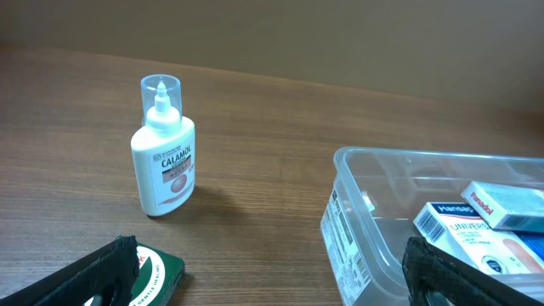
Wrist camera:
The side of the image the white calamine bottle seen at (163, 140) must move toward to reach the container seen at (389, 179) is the right.
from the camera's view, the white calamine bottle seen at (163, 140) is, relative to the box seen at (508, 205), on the left.
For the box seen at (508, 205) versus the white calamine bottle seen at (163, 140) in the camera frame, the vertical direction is down.
